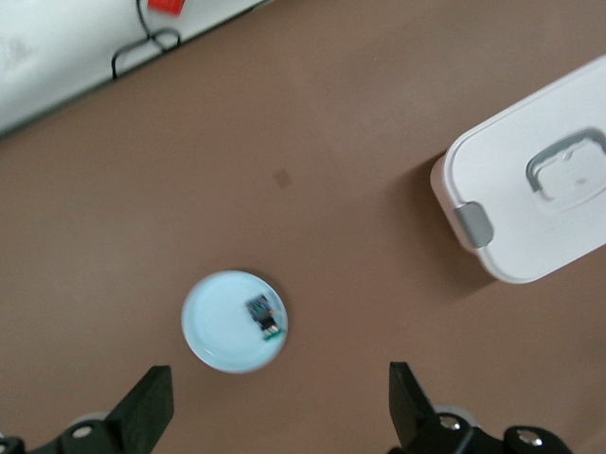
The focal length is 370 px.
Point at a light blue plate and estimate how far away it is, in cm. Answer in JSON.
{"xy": [222, 322], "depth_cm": 67.5}
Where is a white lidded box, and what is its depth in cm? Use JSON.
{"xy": [530, 188], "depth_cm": 51.0}
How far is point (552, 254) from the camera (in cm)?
51.8
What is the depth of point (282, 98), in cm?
64.8
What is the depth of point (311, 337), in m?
0.681
